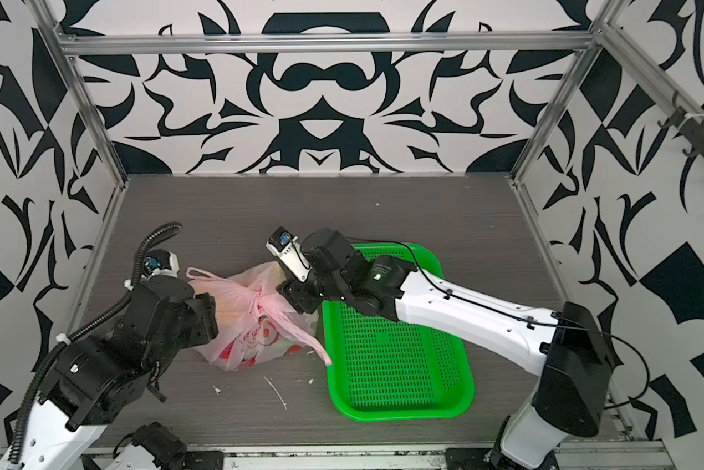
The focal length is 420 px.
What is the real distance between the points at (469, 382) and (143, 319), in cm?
59.5
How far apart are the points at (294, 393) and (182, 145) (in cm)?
74.6
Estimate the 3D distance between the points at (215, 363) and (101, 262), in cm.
46.6
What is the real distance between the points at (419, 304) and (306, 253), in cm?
17.4
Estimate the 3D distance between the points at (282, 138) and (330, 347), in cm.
62.0
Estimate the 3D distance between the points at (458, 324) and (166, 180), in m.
1.00
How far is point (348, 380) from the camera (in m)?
0.86
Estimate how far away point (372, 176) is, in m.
1.28
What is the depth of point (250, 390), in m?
0.85
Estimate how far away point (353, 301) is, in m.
0.58
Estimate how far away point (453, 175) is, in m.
1.29
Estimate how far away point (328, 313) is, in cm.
85.8
